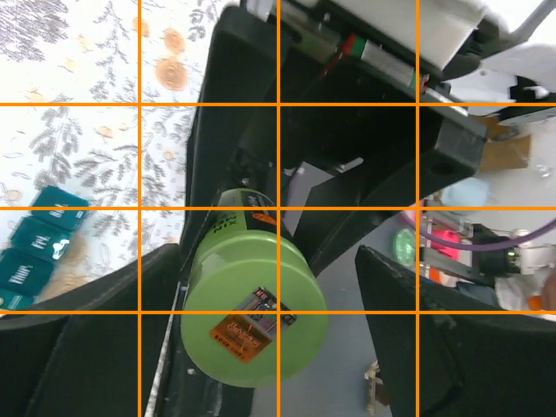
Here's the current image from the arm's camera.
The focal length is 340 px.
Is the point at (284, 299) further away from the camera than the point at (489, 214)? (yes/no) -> No.
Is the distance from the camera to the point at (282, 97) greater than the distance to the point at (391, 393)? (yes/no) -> Yes.
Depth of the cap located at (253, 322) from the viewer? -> Roughly 4.4 inches.
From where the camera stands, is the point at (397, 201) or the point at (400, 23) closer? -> The point at (400, 23).
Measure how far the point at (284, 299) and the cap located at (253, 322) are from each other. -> Roughly 0.5 inches.
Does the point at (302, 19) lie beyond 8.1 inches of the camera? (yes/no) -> No.
